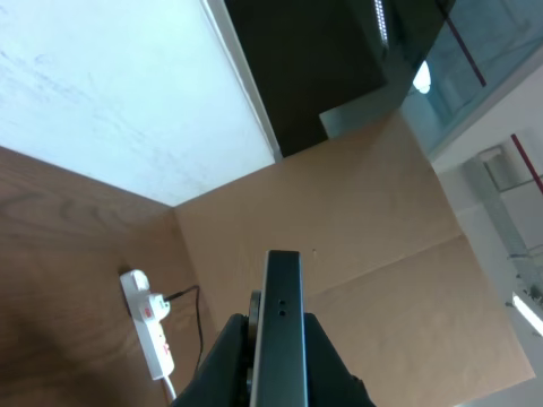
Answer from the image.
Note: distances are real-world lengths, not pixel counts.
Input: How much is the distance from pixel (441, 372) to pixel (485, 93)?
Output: 253.6 centimetres.
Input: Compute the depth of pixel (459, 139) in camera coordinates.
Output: 259.6 centimetres.
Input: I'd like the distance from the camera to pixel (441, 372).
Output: 98.0 centimetres.
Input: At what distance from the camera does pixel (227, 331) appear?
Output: 8.0 centimetres.
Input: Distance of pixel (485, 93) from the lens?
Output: 279.6 centimetres.
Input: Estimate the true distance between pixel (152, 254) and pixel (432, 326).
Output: 76.7 centimetres.
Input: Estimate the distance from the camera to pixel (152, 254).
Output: 89.5 centimetres.
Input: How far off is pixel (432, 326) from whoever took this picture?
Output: 99.6 centimetres.
